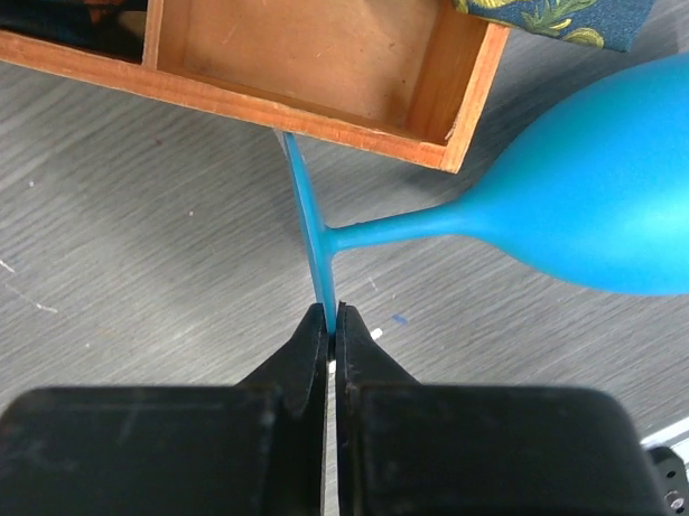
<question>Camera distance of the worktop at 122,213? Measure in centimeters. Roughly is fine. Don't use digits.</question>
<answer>seventeen centimetres</answer>
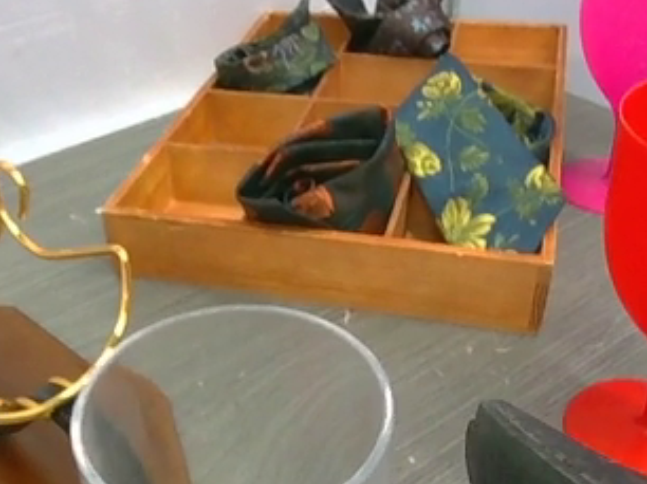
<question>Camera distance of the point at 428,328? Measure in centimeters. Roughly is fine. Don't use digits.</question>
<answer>forty-seven centimetres</answer>
